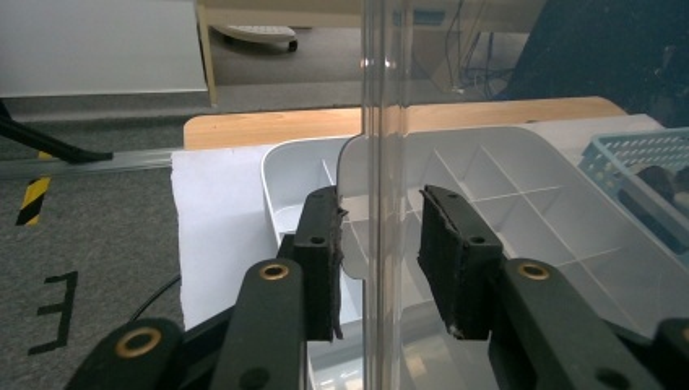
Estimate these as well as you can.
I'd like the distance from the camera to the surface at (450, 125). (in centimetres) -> ~13.7 cm.
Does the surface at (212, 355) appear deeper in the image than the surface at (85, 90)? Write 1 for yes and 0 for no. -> 0
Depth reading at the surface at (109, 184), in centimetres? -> ~111.0 cm.
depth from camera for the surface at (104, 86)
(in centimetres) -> ~125.9 cm.
